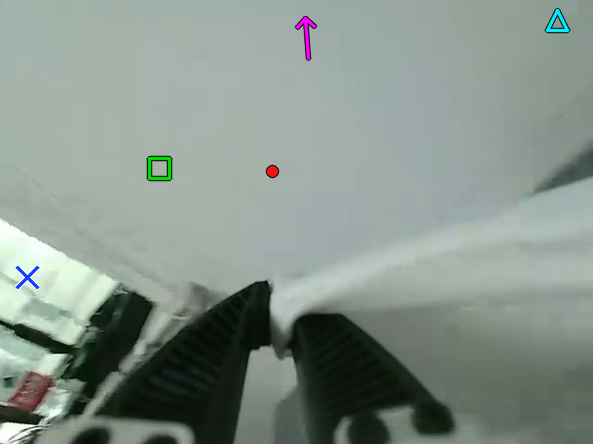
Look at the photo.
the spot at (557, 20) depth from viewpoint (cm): 47.1
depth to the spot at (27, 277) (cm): 335.0
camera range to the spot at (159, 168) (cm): 58.3
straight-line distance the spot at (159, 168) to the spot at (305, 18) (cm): 27.5
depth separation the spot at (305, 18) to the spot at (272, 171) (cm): 9.3
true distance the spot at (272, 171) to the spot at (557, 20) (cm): 38.0
